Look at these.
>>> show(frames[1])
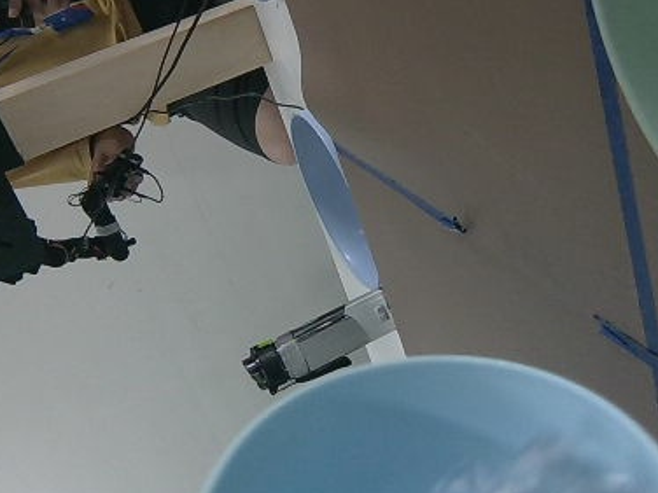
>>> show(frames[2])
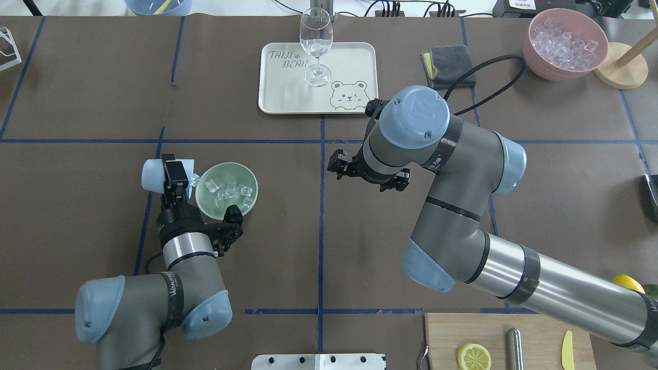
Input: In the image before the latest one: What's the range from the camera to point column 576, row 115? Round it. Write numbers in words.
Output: Thirty-two centimetres.
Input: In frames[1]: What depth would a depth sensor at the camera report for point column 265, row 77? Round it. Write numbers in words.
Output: One hundred forty-six centimetres.
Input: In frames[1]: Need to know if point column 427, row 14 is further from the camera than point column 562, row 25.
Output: Yes.
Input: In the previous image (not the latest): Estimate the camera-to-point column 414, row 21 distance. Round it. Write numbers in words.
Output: Forty-two centimetres.
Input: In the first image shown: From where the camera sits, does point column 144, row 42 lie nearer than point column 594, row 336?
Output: No.
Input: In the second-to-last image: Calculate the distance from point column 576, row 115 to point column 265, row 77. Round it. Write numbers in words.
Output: One hundred nineteen centimetres.
